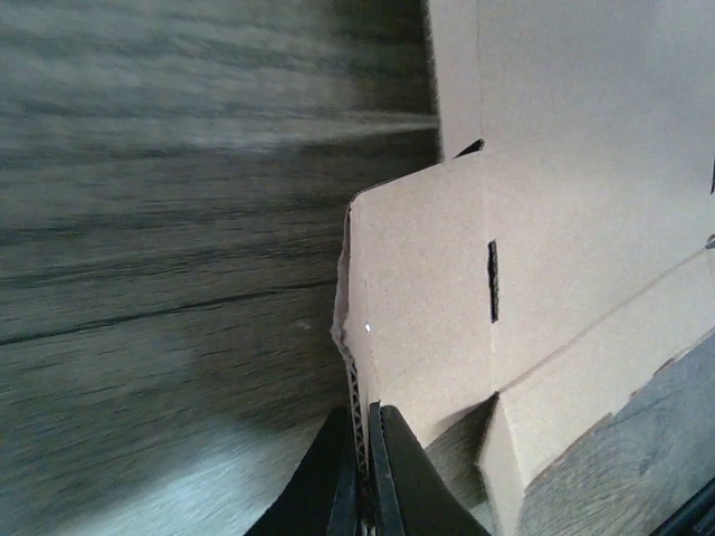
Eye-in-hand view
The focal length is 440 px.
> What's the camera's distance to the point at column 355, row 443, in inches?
3.1 in
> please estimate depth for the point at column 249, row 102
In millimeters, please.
110 mm
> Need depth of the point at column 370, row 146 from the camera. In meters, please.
0.130 m
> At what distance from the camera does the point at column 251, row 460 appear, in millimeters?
118 mm
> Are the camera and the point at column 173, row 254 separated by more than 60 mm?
Yes
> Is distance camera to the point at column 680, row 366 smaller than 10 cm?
No
